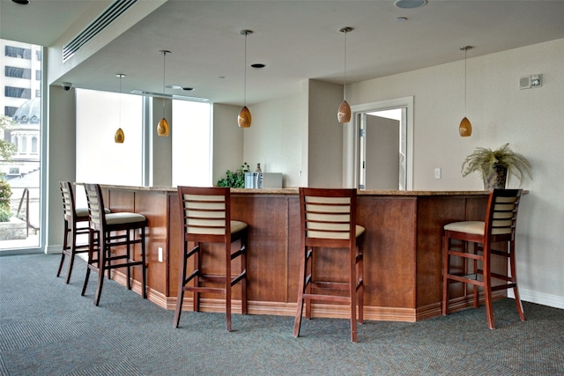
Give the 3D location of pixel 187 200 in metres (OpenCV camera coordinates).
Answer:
(-0.69, 0.09, 3.20)

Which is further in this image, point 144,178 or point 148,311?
point 144,178

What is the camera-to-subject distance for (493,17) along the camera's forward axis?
349 centimetres

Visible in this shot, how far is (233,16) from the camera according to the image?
11.5 feet

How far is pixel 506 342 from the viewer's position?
2990 millimetres

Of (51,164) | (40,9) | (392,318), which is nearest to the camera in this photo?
(392,318)

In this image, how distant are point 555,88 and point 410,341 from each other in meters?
2.73

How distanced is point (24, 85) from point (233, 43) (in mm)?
3705

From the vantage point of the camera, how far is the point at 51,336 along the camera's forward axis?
2.99 m

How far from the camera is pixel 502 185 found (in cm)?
418

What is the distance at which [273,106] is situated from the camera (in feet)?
23.7

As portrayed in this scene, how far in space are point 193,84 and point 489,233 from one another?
4296mm

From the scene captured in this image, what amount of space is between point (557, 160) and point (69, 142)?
19.8 feet

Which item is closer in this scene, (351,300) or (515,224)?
(351,300)

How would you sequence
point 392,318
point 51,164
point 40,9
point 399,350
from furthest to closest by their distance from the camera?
1. point 51,164
2. point 40,9
3. point 392,318
4. point 399,350

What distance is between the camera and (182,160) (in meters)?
7.34

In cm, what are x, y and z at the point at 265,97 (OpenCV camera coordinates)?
(-26, -144, 697)

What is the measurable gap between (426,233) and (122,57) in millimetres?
3567

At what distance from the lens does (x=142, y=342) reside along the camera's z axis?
9.50ft

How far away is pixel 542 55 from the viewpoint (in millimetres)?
4113

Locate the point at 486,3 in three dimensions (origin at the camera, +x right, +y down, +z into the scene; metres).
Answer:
(1.51, -1.36, 3.24)

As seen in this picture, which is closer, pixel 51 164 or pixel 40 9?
pixel 40 9

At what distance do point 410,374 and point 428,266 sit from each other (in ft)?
3.99
